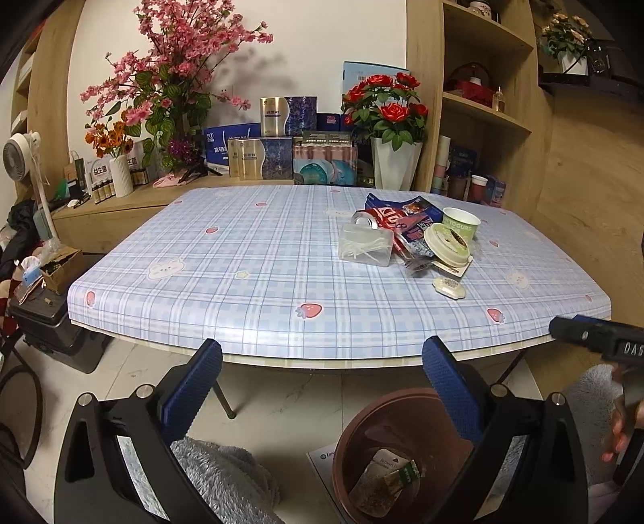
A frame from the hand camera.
### From the camera's point of view, is the spot at pixel column 389, row 469 or the spot at pixel column 349, row 69 farther away? Return JSON.
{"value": "spot at pixel column 349, row 69"}

### Give me the depth of the spot at pixel column 178, row 258. I need it in inches. Return JSON.
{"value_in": 14.6}

### please estimate depth for the spot at pixel column 387, row 72
I need it in inches. Return JSON.
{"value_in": 29.1}

